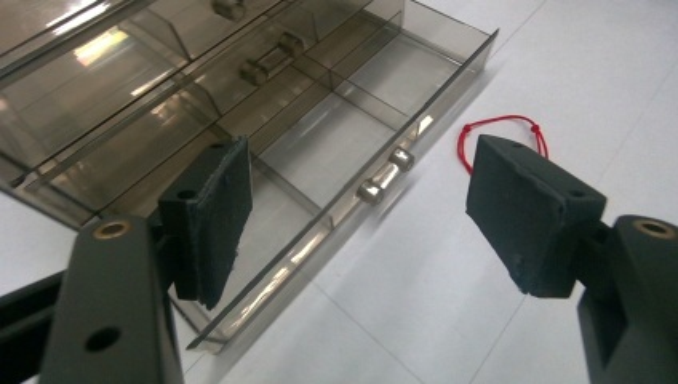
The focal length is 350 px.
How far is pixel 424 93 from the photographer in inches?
8.65

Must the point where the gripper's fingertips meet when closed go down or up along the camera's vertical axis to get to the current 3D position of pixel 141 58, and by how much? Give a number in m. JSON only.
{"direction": "up", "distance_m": 0.046}

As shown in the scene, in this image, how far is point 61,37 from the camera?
110 millimetres

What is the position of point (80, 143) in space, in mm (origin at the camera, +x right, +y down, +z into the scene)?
(-98, -19, 131)

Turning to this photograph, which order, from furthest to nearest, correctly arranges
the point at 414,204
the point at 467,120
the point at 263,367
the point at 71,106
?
the point at 467,120 → the point at 414,204 → the point at 263,367 → the point at 71,106

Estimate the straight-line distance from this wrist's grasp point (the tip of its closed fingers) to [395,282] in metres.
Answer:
0.076

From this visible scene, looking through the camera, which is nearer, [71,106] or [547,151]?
[71,106]

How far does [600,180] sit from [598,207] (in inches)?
5.76

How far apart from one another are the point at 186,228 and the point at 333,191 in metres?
0.124

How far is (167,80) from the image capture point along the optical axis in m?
0.142

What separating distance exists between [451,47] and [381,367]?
0.200 m

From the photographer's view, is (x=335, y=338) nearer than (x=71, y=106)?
No

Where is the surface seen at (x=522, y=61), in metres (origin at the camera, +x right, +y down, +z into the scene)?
(0.120, -0.086, 0.227)

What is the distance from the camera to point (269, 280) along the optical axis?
169 mm

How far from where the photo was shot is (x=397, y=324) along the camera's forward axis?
154 mm

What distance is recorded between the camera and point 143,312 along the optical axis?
0.052 meters

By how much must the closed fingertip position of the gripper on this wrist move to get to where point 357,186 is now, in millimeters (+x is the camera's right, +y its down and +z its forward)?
(4, 2, 61)

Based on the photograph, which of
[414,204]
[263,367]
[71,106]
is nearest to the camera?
[71,106]

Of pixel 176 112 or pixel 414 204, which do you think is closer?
pixel 176 112

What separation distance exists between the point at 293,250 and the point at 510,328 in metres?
0.105

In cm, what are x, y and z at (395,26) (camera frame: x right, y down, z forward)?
(4.0, -11.7, 24.3)

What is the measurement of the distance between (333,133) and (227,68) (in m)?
0.073

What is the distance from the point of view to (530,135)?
0.198 m

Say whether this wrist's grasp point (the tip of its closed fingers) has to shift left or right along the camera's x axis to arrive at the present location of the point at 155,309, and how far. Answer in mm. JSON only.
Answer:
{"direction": "left", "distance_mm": 33}

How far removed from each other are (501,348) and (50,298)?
154 millimetres

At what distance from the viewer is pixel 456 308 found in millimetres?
155

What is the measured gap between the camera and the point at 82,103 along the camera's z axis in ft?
0.406
